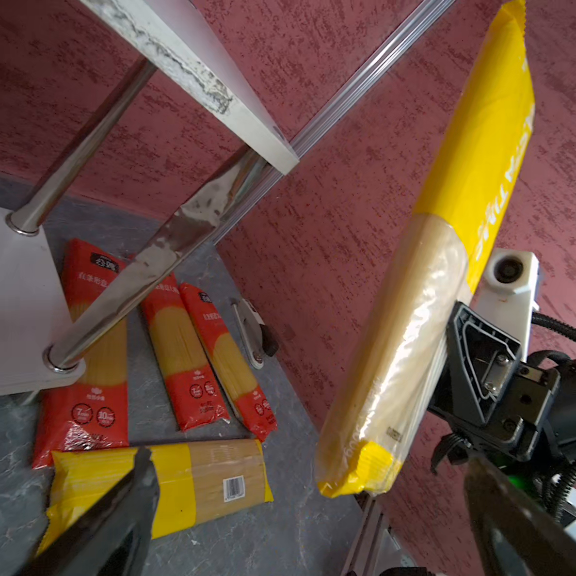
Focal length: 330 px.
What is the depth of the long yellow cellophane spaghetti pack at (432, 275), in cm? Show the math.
True size ≈ 25.7 cm
Opposite edges: (342, 494), (525, 53)
Apparent size = √((525 − 342)² + (494 − 53)²) = 477 px
Distance = focal length × true size / apparent size = 330 × 25.7 / 477 = 17.8 cm
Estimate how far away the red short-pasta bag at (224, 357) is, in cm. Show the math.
True size ≈ 28.6 cm
Opposite edges: (184, 283), (267, 435)
Apparent size = √((267 − 184)² + (435 − 283)²) = 173 px
Distance = focal length × true size / apparent size = 330 × 28.6 / 173 = 54.6 cm
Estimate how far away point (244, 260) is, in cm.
88.9
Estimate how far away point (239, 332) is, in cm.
70.8
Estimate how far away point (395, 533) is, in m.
0.727
